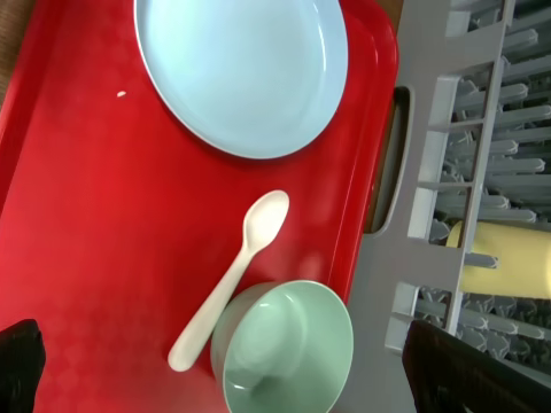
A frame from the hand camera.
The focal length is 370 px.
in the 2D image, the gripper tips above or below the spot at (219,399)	Above.
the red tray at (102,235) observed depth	0.252 m.
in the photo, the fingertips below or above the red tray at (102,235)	Below.
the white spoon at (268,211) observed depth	0.300 m.
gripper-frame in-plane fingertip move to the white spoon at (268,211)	Right: 0.033 m, down: 0.063 m.
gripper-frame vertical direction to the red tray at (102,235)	Down.
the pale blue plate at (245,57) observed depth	0.297 m.
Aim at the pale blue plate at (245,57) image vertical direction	Up.
